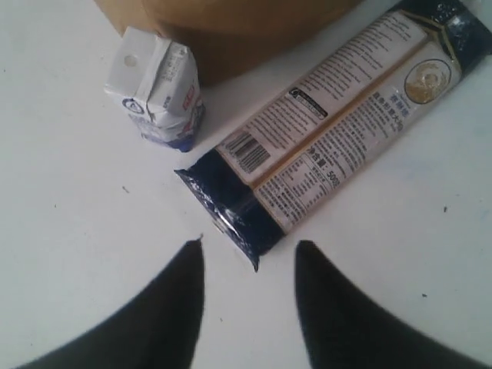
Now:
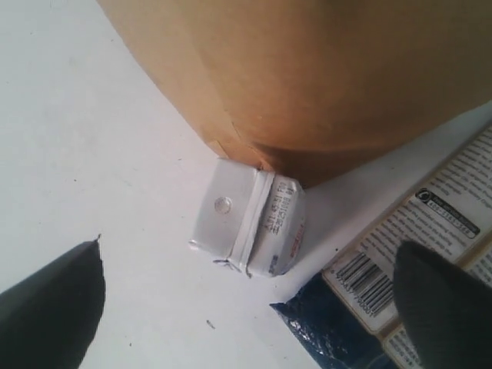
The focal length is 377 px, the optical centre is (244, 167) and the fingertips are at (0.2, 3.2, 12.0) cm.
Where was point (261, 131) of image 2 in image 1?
[161, 3]
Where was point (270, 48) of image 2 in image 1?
out of view
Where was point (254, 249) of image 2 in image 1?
[153, 91]
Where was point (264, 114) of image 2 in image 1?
out of view
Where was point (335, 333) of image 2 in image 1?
[220, 186]
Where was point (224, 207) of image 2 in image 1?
[131, 61]
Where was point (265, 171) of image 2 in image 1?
[164, 38]
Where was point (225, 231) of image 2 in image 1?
[132, 79]
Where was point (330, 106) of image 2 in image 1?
out of view
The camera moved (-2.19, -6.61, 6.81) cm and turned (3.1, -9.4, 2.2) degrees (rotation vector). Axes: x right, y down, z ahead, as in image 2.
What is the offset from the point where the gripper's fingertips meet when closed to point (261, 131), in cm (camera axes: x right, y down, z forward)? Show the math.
Match in image 1: (161, 3)
Lens distortion: small
With the camera's turn undone = (161, 3) rotated by (-3.1, 9.4, -2.2) degrees = (220, 32)
Disparity in y = 32 - 131 = -99 px
Pixels from centre = 32 - 167 = -135 px
Depth = (focal length * move down - pixels from centre * move ahead) / disparity = (377 * (-6.61) - (-135) * 6.81) / (-99) = (-2491.97 - (-919.35)) / (-99) = -1572.62 / (-99) = 15.9 cm
Right of the camera = (x - centre x) * depth / focal length = (261 - 244) * 15.9 / 377 = 0.7 cm
Down from the camera = (y - centre y) * depth / focal length = (131 - 167) * 15.9 / 377 = -1.5 cm
Offset = (right, down, depth) - fingertips = (0.7, -1.5, 15.9) - (0.2, 3.2, 12.0) = (0.5, -4.7, 3.9) cm
Between the fingers? no
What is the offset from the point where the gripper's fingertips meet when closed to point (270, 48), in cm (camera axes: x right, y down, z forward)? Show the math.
Match in image 1: out of view, so can't triangulate
Depth ~ 10.3 cm
Right of the camera = (x - centre x) * depth / focal length = (270 - 244) * 10.3 / 377 = 0.7 cm
Down from the camera = (y - centre y) * depth / focal length = (48 - 167) * 10.3 / 377 = -3.3 cm
Offset = (right, down, depth) - fingertips = (0.7, -3.3, 10.3) - (0.2, 3.2, 12.0) = (0.5, -6.5, -1.7) cm
Between the fingers? no
